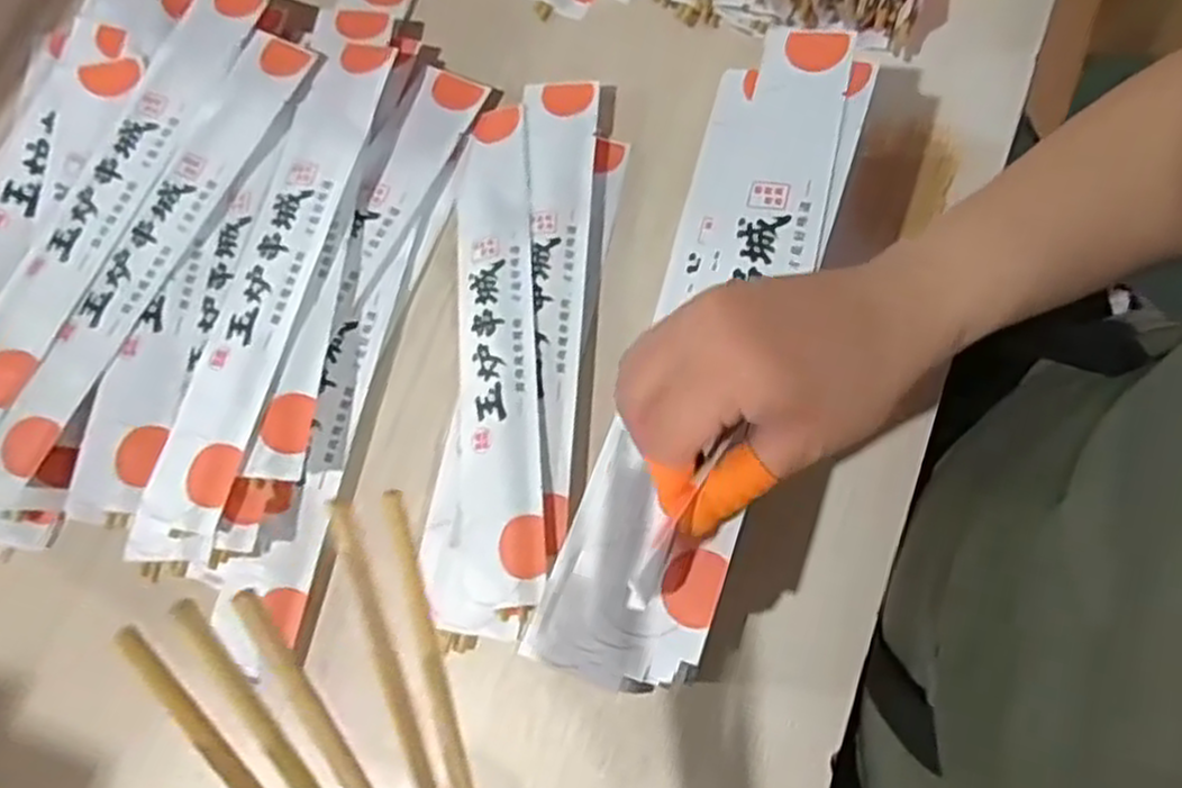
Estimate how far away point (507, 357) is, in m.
0.447
